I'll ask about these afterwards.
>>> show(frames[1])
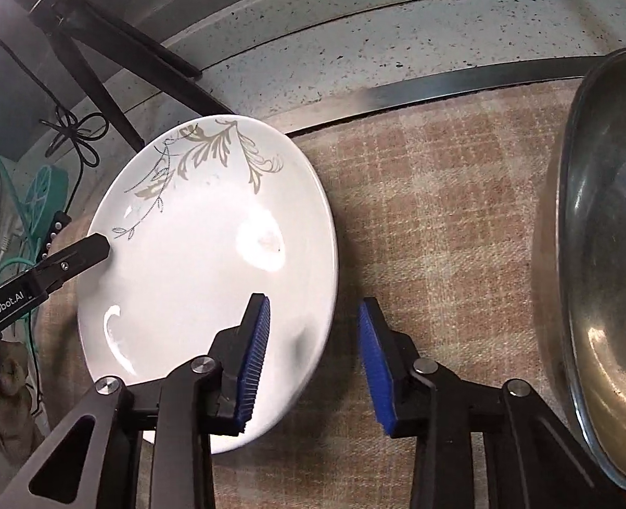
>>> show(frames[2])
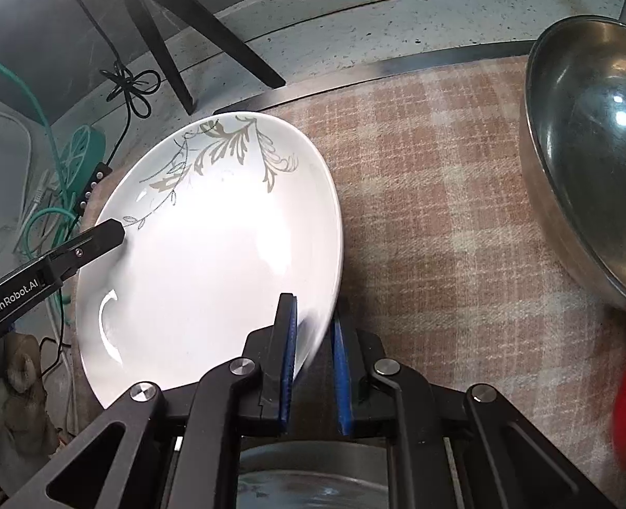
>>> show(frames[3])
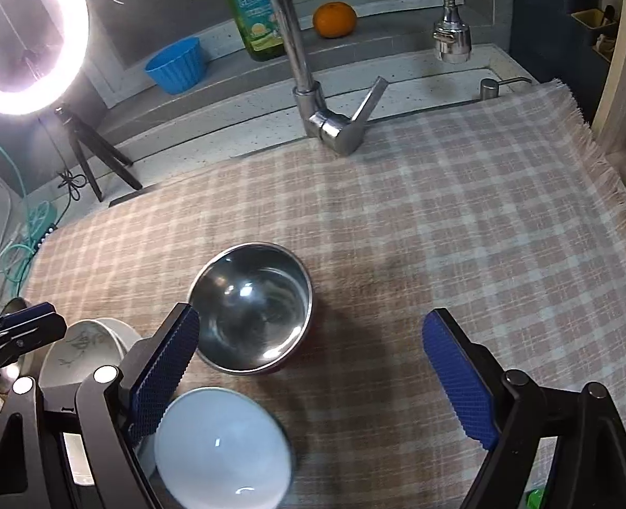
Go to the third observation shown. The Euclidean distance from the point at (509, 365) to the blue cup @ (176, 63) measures 59.1 cm.
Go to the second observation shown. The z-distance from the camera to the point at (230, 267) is 16.3 cm.
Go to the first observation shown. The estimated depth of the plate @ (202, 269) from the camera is 17.5 cm.
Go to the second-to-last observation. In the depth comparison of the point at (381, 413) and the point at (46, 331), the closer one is the point at (381, 413).
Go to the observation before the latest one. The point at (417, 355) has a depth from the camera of 15.4 cm.
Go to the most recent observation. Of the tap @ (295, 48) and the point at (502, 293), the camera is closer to the point at (502, 293).
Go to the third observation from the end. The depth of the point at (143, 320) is 18.1 cm.
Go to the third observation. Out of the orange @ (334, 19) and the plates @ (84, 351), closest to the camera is the plates.
